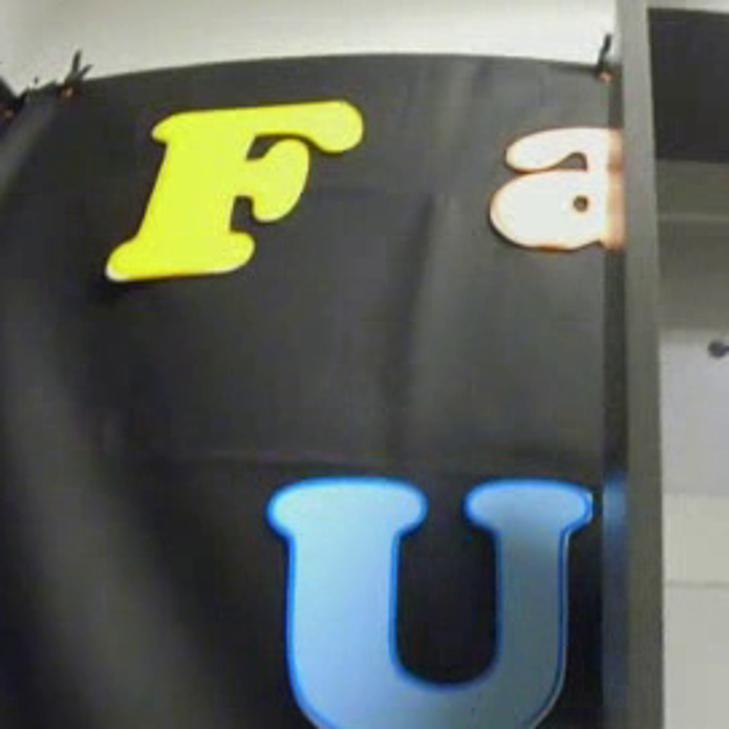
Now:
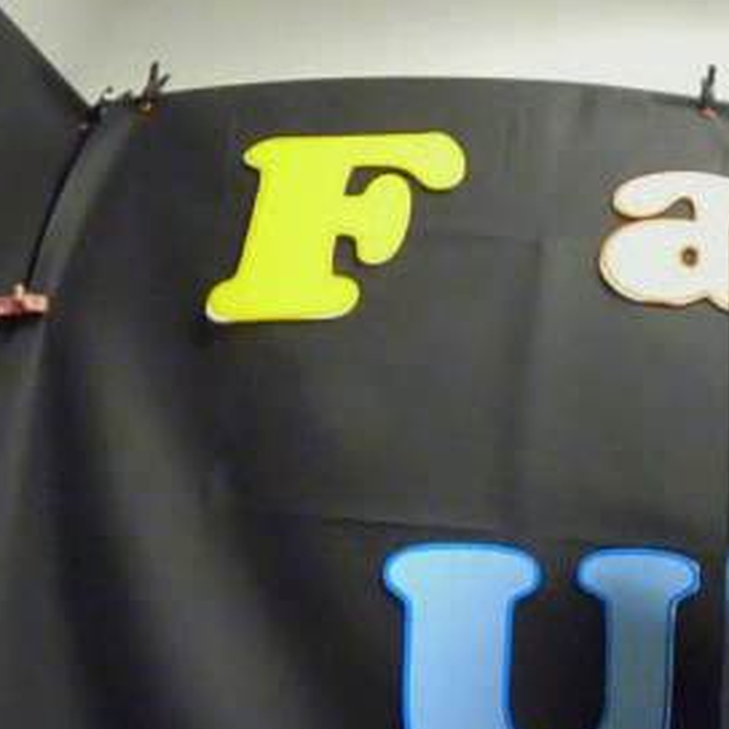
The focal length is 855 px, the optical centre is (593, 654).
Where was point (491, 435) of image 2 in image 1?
[380, 375]
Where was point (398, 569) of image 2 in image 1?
[282, 506]
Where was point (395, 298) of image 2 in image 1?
[289, 252]
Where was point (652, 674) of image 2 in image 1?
[545, 607]
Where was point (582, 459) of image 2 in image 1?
[469, 395]
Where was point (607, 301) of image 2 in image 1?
[497, 248]
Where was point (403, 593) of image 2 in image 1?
[287, 530]
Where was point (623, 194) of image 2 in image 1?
[516, 150]
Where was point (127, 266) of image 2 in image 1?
[37, 235]
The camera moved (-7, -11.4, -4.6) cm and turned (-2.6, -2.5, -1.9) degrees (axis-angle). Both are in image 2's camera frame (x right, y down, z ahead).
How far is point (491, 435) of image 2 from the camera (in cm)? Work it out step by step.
Match in image 1: (380, 375)
Lens distortion: too large to triangulate
Estimated depth ~ 87.7 cm
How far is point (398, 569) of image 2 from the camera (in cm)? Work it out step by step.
Match in image 1: (282, 506)
Lens distortion: too large to triangulate
Estimated depth ~ 85.4 cm
